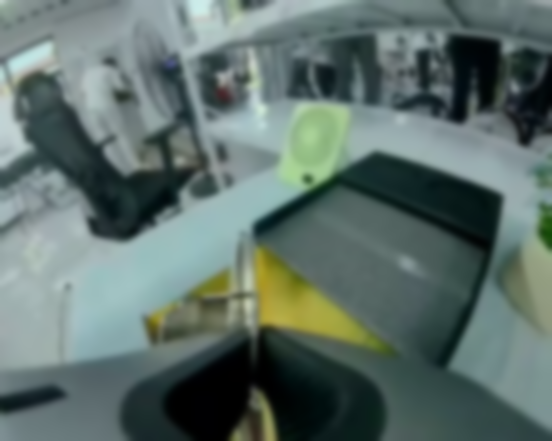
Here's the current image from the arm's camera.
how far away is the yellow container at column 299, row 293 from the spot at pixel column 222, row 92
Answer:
Roughly 459 cm in a straight line.
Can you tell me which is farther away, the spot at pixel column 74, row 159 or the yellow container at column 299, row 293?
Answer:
The spot at pixel column 74, row 159 sits farther back.
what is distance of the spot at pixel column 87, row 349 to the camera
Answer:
Its depth is about 19 cm.
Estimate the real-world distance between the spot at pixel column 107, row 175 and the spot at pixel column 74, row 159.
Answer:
Approximately 18 cm.
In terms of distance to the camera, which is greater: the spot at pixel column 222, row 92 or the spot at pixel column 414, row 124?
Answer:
The spot at pixel column 222, row 92, by depth.
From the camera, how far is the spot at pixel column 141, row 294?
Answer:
Its depth is about 26 cm.
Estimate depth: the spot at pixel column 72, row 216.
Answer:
Estimated at 190 cm.
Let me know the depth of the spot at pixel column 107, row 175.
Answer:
I'd say 73 cm.
